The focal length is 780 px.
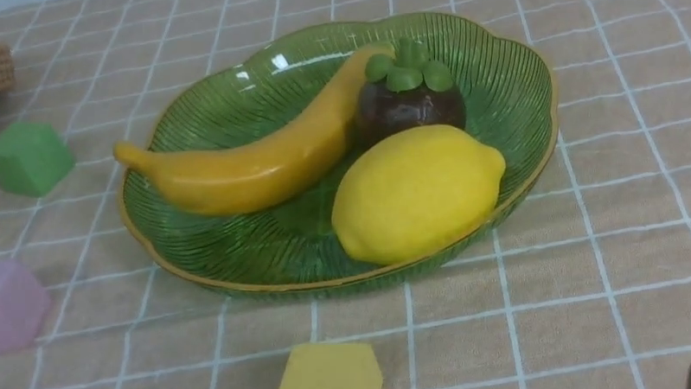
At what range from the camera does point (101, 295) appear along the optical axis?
455 millimetres

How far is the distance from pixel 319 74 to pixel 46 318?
0.740ft

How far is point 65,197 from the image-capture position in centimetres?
54.2

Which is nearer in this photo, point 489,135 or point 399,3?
point 489,135

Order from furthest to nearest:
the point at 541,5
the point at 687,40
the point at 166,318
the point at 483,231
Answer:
the point at 541,5 > the point at 687,40 > the point at 166,318 > the point at 483,231

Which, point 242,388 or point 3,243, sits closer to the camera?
point 242,388

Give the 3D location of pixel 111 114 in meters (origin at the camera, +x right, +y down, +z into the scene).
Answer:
(-0.173, -0.059, 0.613)

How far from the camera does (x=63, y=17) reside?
2.568ft

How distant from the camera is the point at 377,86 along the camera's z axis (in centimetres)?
44.0

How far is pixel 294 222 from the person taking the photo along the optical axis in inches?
17.94

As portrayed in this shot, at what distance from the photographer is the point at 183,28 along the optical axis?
699 mm

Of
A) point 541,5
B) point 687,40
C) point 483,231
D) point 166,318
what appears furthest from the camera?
point 541,5

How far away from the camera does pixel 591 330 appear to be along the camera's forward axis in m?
0.34

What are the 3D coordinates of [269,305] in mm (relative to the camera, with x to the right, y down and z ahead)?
(-39, 57, 409)

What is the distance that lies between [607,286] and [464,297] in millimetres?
69

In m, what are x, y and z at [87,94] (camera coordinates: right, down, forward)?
(-0.201, -0.078, 0.648)

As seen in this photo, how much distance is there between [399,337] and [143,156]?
18.6 cm

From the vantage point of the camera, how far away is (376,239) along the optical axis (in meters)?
0.37

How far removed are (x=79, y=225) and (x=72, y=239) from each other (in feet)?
0.04

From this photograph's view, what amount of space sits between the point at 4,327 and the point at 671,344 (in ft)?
1.09

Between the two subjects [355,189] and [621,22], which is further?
[621,22]

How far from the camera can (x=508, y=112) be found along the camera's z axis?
467 millimetres

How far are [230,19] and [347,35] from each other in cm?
18.6
